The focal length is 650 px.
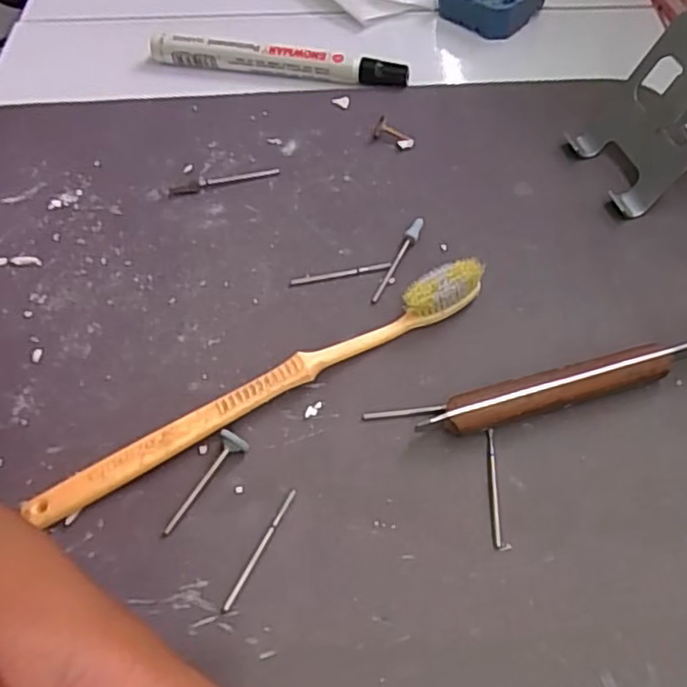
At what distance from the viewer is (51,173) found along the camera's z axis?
0.340 m

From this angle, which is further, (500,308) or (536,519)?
(500,308)

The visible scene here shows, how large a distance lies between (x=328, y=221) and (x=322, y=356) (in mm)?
82

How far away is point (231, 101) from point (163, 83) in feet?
0.136

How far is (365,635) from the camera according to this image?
0.671ft

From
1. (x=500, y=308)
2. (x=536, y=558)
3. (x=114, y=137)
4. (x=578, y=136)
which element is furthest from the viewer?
(x=114, y=137)

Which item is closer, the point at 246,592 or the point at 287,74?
the point at 246,592

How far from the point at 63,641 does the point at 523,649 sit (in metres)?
0.132

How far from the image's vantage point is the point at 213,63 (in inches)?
14.87

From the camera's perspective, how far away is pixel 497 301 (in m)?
0.273

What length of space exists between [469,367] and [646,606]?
0.346ft

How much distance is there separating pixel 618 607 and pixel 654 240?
168mm

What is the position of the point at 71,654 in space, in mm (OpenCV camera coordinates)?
(-49, 57, 130)

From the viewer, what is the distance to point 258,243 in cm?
30.3

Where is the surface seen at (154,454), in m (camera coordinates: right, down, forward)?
(-0.065, 0.039, 0.244)

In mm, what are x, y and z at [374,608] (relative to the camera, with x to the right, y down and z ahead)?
(10, 84, 209)

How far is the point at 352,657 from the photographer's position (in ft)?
0.664

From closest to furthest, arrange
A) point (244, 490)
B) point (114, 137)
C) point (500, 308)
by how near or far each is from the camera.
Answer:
point (244, 490) → point (500, 308) → point (114, 137)

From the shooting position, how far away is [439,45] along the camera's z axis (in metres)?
0.407

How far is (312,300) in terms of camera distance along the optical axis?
0.285 metres

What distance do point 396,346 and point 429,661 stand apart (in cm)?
11.8

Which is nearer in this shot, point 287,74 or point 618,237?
point 618,237

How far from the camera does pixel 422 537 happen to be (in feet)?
0.732
